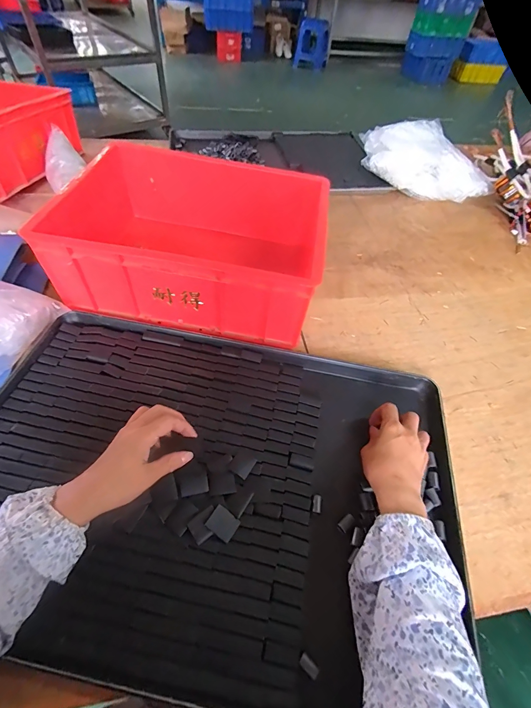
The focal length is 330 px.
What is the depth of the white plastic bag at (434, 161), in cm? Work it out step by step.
Opposite edges: (360, 134), (491, 190)
True size ≈ 39.2 cm
Size in pixels = √((491 - 360)² + (190 - 134)²) = 142 px
Depth = focal length × true size / size in pixels = 330 × 39.2 / 142 = 91.1 cm
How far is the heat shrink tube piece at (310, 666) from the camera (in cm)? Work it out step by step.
Opposite edges: (300, 657), (317, 676)
True size ≈ 2.5 cm
Size in pixels = √((317 - 300)² + (676 - 657)²) = 25 px
Depth = focal length × true size / size in pixels = 330 × 2.5 / 25 = 33.0 cm
